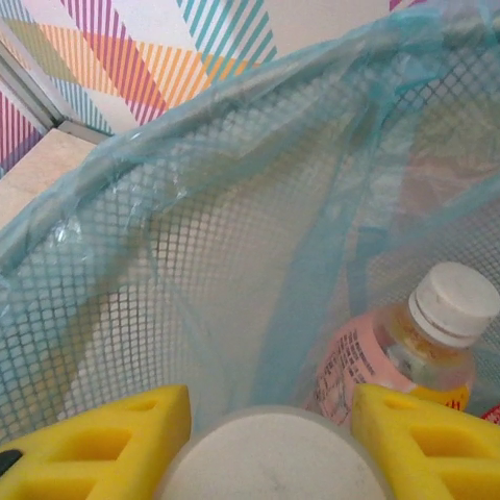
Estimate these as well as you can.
1. Which edge should a side-to-side scan start from, left or right, if the pink bottle at (x=405, y=354) is meant to come after the held bottle at (x=269, y=473)?
Left
2. Which should a helper touch first if told to work through the objects from left to right in this photo, the pink bottle at (x=405, y=354) or the held bottle at (x=269, y=473)?
The held bottle
3. If a grayscale depth render shows close things white and distant things black, which would be blacker, the held bottle at (x=269, y=473) or the pink bottle at (x=405, y=354)?
The pink bottle
